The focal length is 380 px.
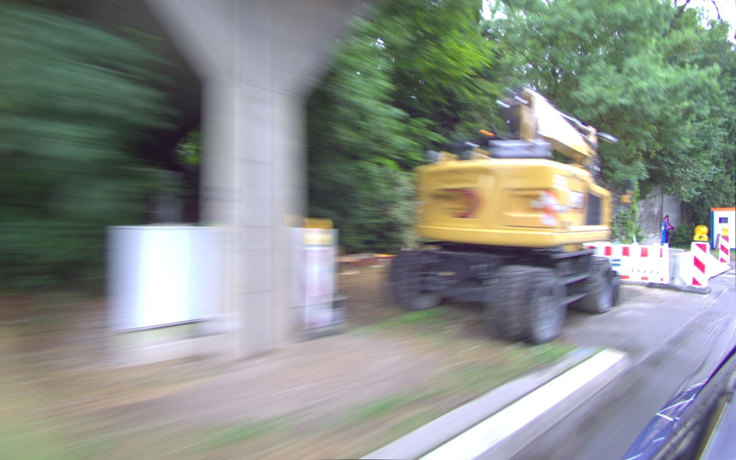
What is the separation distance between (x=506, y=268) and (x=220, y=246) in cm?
386

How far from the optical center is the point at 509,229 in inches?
214

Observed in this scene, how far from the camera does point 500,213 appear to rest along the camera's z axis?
548cm

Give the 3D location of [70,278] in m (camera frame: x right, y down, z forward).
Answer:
(-4.63, 0.81, 6.03)

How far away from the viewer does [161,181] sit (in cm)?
598

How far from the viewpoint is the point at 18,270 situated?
5.16 meters

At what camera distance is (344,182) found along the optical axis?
8.35 metres

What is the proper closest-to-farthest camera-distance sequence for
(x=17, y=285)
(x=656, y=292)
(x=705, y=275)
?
(x=17, y=285)
(x=656, y=292)
(x=705, y=275)

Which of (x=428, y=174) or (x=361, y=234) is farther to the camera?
(x=361, y=234)

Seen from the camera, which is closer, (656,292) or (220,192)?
(220,192)

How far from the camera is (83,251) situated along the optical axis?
5.55 meters

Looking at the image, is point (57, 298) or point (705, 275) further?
point (705, 275)

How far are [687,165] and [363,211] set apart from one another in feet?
70.6

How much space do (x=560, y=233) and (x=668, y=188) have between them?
2611 cm

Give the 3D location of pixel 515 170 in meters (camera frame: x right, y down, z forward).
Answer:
(2.15, -0.75, 5.38)

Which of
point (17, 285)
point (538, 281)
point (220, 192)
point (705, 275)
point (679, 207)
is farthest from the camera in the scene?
point (679, 207)

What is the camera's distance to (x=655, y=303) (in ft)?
25.1

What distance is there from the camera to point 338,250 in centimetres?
959

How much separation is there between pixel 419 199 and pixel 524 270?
240 centimetres

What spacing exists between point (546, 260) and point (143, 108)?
18.2 feet

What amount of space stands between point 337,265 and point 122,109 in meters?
5.71

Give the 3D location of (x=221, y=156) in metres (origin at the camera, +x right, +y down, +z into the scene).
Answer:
(-1.63, -0.77, 4.40)

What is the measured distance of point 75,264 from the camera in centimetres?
597
